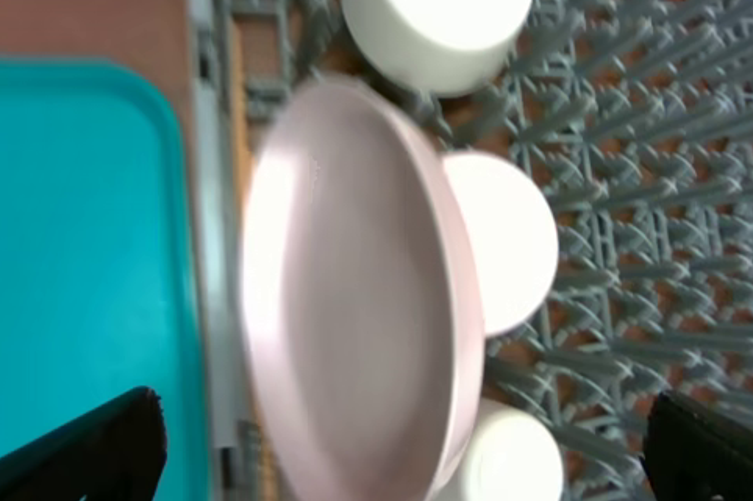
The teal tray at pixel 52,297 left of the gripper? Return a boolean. true
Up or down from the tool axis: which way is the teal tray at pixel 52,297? down
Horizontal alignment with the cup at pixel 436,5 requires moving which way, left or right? right
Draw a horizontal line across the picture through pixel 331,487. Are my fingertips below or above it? above
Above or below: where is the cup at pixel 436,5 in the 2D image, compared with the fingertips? above
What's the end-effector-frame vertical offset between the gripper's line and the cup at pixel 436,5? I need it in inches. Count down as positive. -2.7
